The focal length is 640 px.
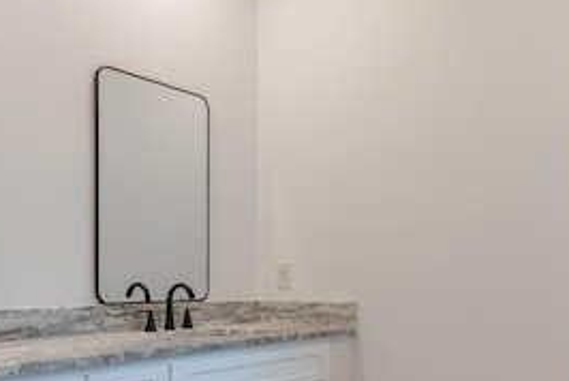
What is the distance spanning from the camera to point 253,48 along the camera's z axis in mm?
3397

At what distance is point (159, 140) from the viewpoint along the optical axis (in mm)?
2838

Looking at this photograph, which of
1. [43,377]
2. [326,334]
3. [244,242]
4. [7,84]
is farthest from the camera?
[244,242]

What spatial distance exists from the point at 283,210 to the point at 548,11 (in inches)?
56.8

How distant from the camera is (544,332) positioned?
7.88 ft

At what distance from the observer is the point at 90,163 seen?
2550 millimetres

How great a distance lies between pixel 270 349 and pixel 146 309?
1.91ft

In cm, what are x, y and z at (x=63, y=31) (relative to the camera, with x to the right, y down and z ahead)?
(-84, -59, 251)

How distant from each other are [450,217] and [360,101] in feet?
2.29

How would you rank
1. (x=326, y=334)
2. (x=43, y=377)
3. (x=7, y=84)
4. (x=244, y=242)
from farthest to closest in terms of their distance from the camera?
(x=244, y=242) → (x=326, y=334) → (x=7, y=84) → (x=43, y=377)

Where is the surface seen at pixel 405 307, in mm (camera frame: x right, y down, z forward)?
(528, 516, 2770)

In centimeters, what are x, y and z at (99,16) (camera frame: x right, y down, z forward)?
(-74, -68, 265)

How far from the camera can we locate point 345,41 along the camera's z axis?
3.10 meters

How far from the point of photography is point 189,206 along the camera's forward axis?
9.73ft

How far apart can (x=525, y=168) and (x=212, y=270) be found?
1.46 metres

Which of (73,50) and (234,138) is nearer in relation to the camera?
(73,50)

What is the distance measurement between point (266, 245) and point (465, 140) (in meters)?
1.13

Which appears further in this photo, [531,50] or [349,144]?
[349,144]

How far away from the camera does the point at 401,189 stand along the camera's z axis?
2.84m

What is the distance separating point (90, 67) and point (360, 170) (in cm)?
124

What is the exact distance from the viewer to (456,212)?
267 cm

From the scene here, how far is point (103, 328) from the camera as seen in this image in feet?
8.17

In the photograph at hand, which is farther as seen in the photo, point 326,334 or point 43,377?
point 326,334
